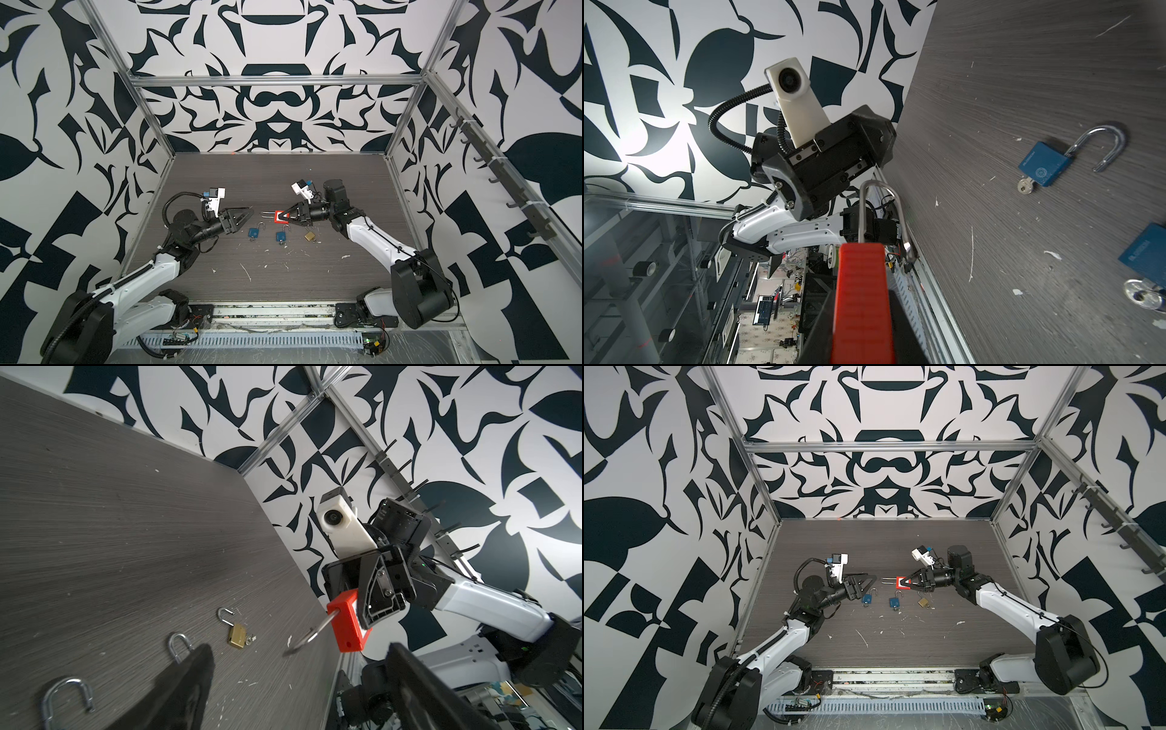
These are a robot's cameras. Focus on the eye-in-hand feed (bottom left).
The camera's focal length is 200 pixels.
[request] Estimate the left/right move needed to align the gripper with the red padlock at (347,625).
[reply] 1.6 in to the right
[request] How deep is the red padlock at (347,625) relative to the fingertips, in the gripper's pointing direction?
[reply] around 2.2 in
